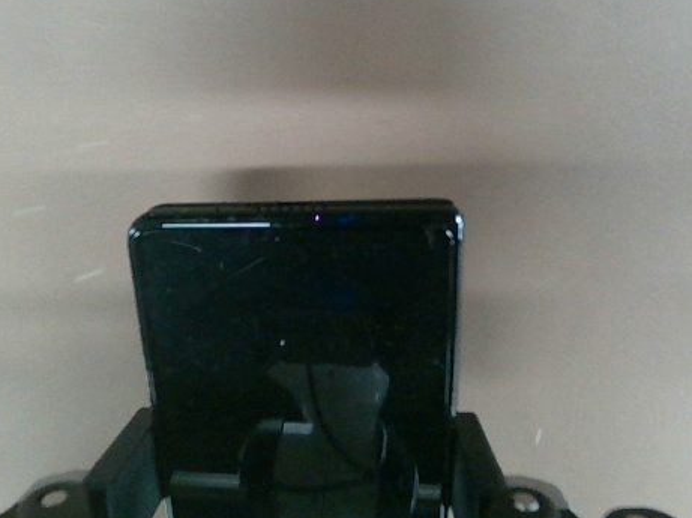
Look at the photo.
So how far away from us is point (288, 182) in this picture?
Maybe 6.6 inches.
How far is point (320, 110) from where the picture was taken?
I'd say 6.2 inches.
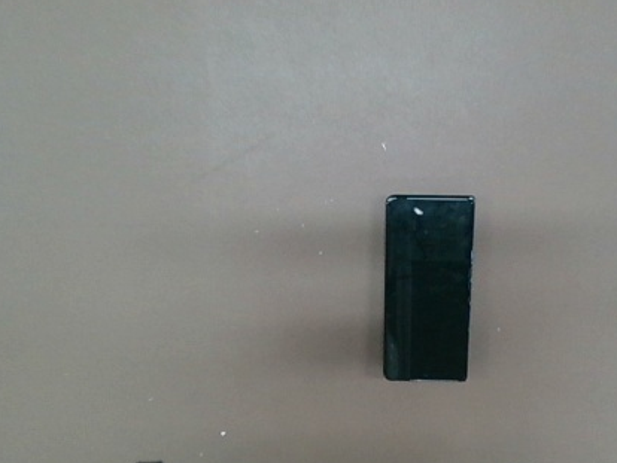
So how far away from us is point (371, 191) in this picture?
Maybe 18.3 inches.
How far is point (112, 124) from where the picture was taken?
I'd say 18.8 inches.
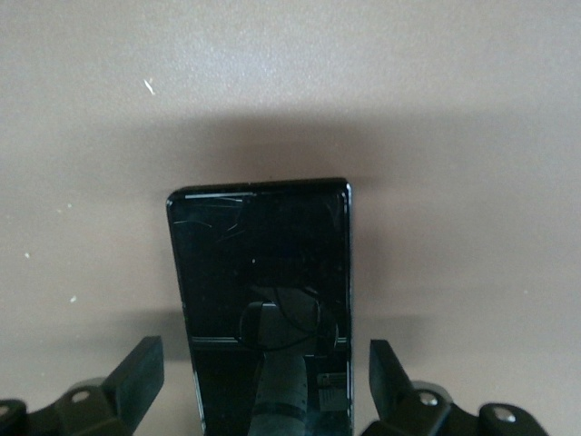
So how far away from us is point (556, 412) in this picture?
Maybe 6.9 inches.
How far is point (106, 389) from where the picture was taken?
I'd say 4.4 inches.
